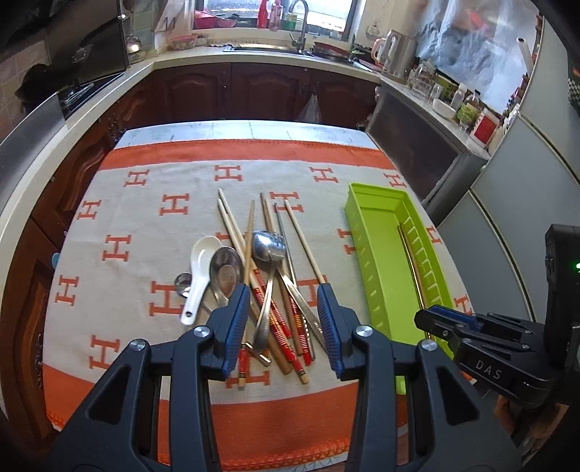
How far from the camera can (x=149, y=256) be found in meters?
0.252

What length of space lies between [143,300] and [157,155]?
0.291m

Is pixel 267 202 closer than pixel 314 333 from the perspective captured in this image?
No

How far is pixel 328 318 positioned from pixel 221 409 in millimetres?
181

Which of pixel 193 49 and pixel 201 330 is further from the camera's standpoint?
pixel 193 49

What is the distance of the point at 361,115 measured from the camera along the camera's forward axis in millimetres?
1041

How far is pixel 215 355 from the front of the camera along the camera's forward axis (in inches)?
2.77

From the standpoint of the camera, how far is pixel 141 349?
0.062m

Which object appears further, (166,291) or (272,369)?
(166,291)

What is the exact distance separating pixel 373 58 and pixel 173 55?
3.702 ft

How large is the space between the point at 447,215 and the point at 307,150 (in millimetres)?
654

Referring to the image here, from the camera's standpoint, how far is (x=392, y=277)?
0.287 meters

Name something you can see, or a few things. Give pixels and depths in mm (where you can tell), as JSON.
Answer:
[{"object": "tray", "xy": [381, 254]}, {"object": "kettle", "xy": [395, 55], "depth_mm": 805}, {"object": "white ceramic spoon", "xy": [201, 265], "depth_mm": 255}, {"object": "cloth", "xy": [145, 203], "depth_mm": 301}, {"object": "grey fridge", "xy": [526, 182]}]

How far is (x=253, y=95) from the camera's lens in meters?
0.878

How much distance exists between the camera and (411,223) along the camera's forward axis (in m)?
0.325

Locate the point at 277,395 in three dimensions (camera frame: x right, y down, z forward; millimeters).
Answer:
(-7, 171, 180)

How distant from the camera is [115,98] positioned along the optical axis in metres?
0.418

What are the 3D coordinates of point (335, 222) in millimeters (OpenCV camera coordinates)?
(78, -9, 335)
